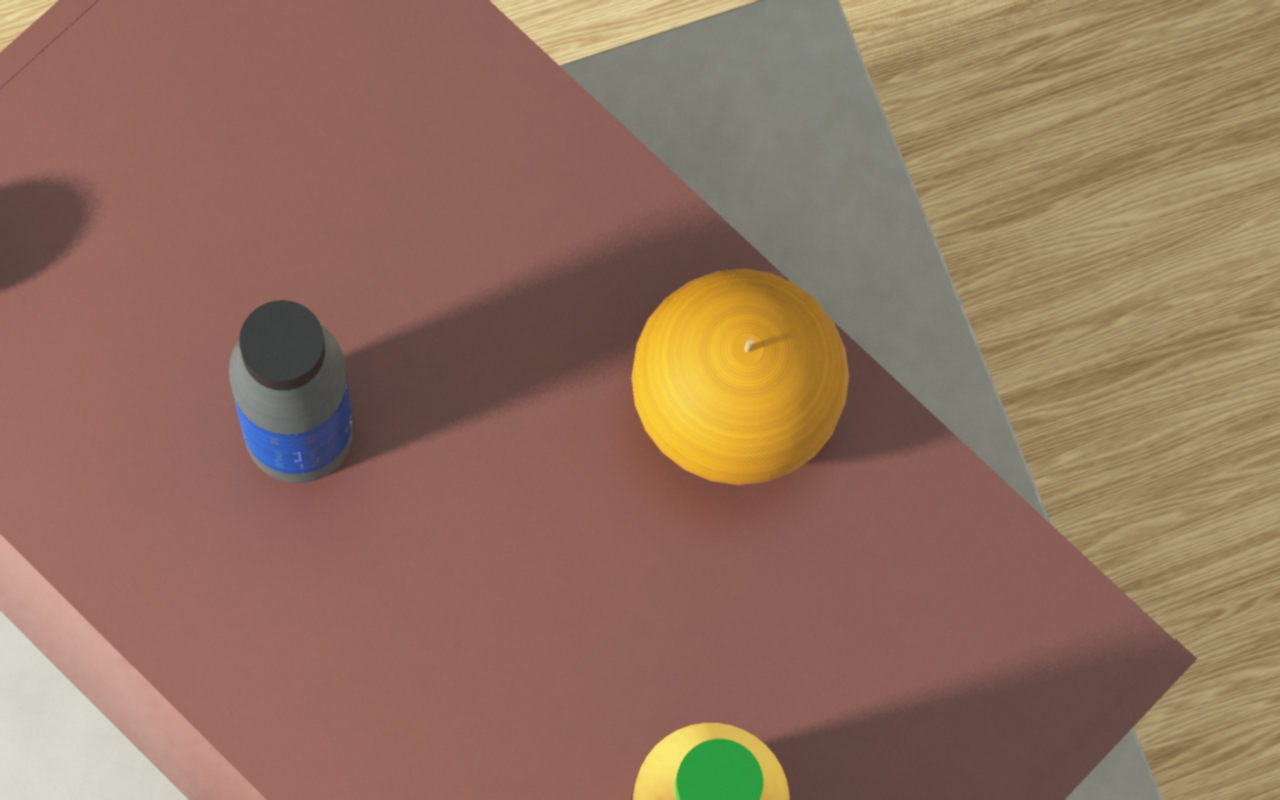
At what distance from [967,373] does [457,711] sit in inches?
21.86

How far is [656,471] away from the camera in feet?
4.367

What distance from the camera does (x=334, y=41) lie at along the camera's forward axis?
137.2 cm

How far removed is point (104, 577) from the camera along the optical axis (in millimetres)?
1309

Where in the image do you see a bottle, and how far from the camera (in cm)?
(291, 393), 122.2 cm

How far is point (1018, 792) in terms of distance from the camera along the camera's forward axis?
1.304m

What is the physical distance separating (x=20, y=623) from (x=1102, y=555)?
990mm

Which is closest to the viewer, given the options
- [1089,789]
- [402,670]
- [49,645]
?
[402,670]

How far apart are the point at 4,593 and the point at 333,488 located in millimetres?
319

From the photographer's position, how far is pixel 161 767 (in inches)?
65.81

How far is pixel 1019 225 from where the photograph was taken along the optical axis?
2.491m

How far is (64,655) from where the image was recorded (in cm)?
158.8

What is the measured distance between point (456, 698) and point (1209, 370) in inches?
49.98

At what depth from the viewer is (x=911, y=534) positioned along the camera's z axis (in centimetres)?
132.9

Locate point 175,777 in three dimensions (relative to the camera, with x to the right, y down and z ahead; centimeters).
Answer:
(-22.5, 18.3, 164.4)

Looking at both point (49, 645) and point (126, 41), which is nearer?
point (126, 41)

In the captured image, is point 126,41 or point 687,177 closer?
point 126,41

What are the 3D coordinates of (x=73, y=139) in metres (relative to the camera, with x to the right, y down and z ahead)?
(-0.226, -0.104, 1.356)
